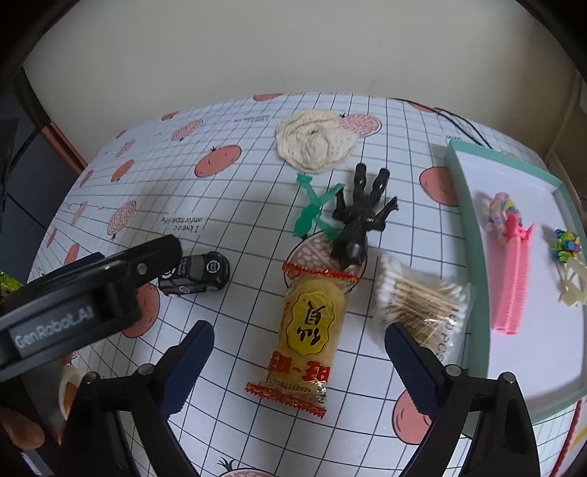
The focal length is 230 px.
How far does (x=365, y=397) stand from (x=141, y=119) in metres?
0.888

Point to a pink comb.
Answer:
(512, 279)

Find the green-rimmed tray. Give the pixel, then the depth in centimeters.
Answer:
(468, 235), 16.1 centimeters

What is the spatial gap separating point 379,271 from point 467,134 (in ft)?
0.984

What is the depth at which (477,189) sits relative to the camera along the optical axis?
0.611 feet

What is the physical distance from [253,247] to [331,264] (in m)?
0.072

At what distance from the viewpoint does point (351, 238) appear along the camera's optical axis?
16.2 cm

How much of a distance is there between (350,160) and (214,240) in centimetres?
17.2

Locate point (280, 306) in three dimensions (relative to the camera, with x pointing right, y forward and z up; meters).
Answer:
(-0.013, 0.175, -0.037)

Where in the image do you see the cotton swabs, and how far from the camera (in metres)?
[422, 297], 0.129 metres

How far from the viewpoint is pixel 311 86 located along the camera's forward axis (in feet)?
1.213

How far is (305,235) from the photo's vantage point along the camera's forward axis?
19.9 cm

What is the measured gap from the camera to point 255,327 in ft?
0.557

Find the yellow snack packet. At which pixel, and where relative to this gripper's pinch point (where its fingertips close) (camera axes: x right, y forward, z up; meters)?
(306, 330), offset (0.005, 0.008, -0.009)

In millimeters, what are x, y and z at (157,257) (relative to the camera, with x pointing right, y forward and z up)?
(-68, 94, 1)

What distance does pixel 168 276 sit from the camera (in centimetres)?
17.2

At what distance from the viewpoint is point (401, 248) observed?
0.585 ft

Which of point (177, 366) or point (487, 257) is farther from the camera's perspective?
point (487, 257)

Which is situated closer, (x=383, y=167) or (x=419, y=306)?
(x=419, y=306)

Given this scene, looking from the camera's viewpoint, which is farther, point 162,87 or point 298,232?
point 162,87

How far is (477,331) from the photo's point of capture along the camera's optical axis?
124mm
